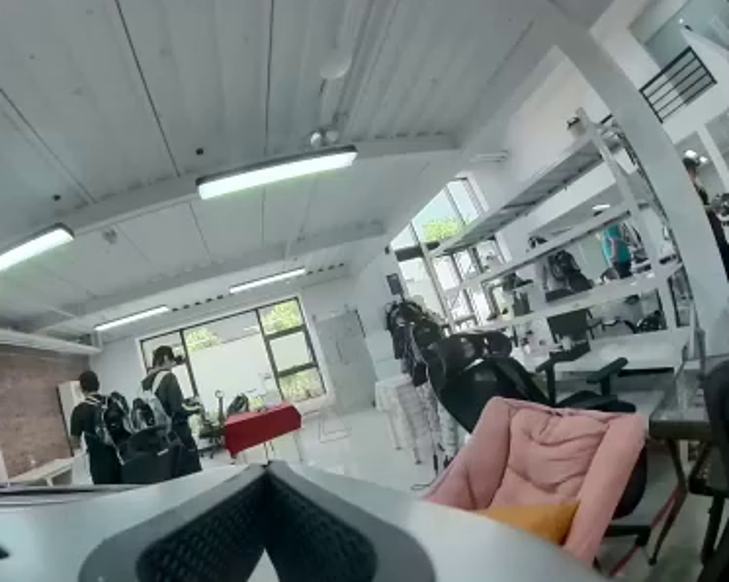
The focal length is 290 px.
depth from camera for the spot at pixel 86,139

118.3 centimetres from the camera.

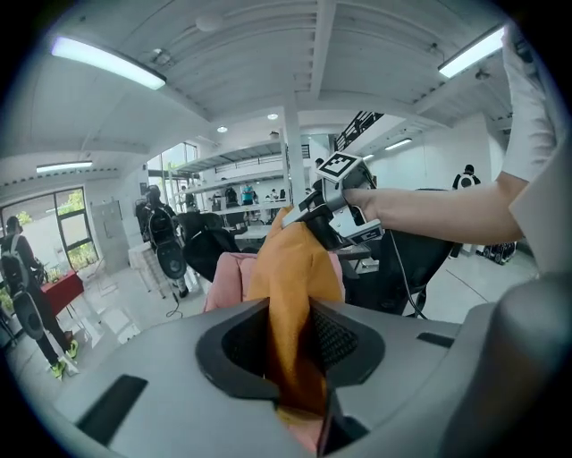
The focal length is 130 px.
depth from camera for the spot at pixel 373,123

287.6 centimetres from the camera.

